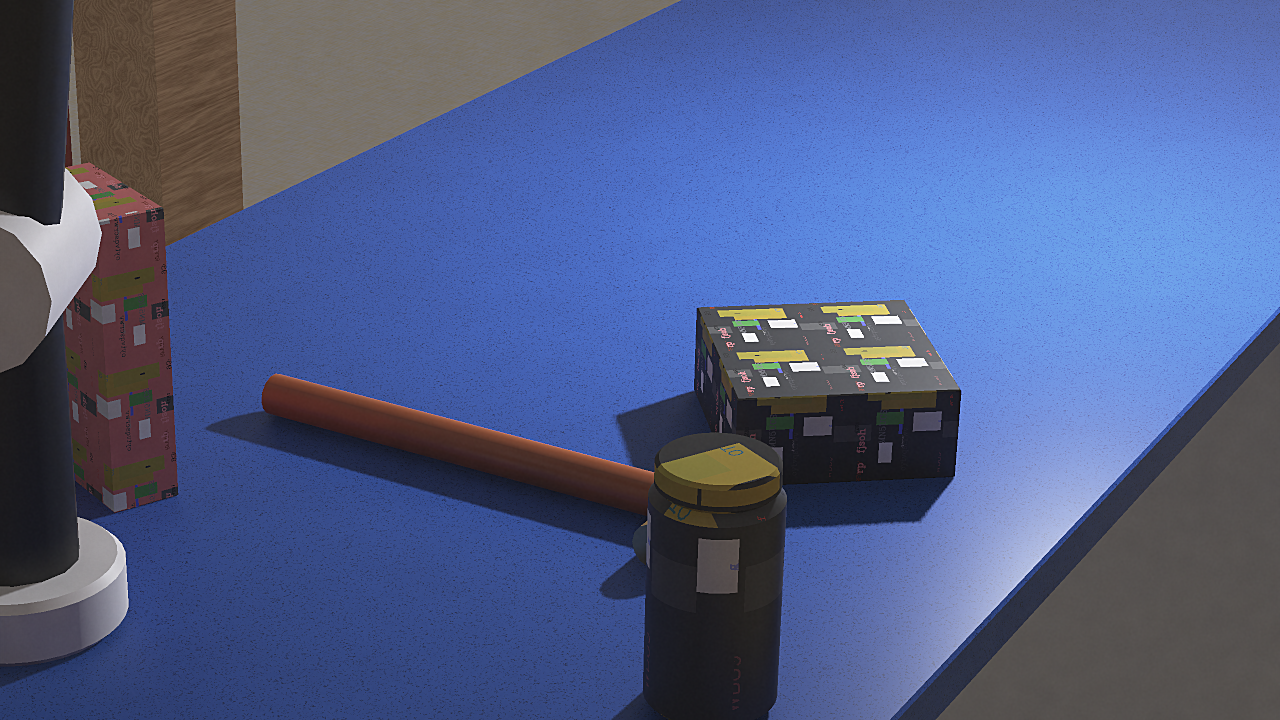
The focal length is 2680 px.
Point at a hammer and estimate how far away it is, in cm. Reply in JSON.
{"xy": [464, 445], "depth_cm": 154.2}
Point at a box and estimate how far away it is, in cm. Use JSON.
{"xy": [830, 388], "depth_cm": 153.6}
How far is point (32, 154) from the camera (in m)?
1.259
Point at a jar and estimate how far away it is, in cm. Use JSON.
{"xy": [714, 578], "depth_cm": 125.8}
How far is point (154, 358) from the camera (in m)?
1.475
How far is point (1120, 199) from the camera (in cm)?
200.0
